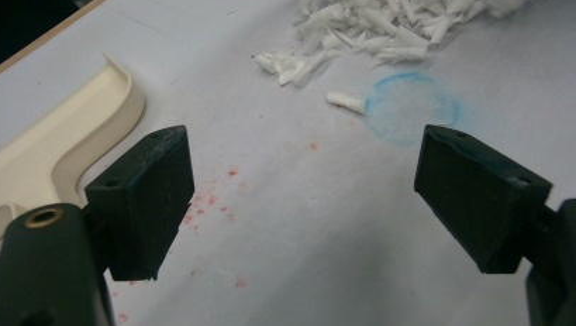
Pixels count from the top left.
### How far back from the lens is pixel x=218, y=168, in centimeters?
16.9 centimeters.

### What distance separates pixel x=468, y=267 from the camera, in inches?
4.3 inches.

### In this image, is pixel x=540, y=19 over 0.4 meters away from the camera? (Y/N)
N.

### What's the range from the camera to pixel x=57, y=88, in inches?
10.9 inches.

